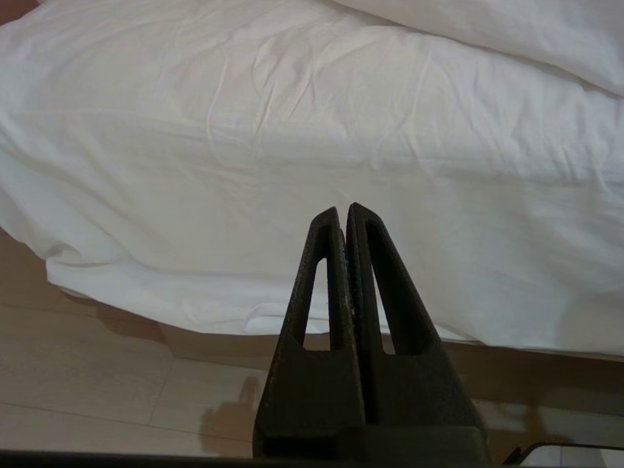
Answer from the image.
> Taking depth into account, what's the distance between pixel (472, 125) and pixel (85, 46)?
roughly 41.1 cm
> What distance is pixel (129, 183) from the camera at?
Depth: 44.9 cm.
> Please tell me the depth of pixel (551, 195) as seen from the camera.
Close to 38.1 cm.
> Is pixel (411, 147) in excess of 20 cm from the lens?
Yes
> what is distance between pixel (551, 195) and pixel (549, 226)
Just about 3.3 cm.
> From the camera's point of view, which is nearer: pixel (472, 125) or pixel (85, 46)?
Pixel (472, 125).
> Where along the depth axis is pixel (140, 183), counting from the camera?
Close to 44.7 cm.
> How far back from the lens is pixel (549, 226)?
Roughly 39.8 cm from the viewpoint.
